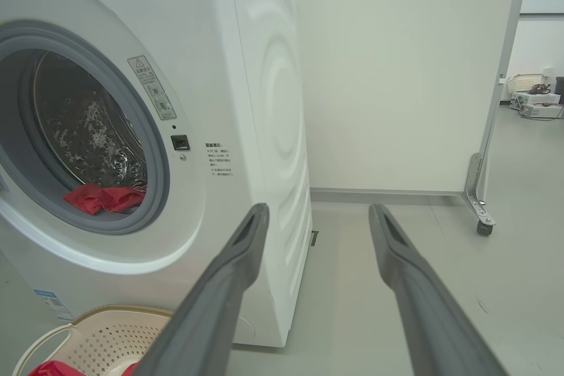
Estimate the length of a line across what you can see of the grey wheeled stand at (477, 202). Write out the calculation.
Real span ≈ 26.5 cm
Edge pixels: (470, 160), (483, 234)
Span in pixels = √((483 − 470)² + (234 − 160)²) = 75 px
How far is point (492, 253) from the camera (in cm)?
77.5
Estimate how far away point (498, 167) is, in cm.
132.4
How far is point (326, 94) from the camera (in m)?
0.864
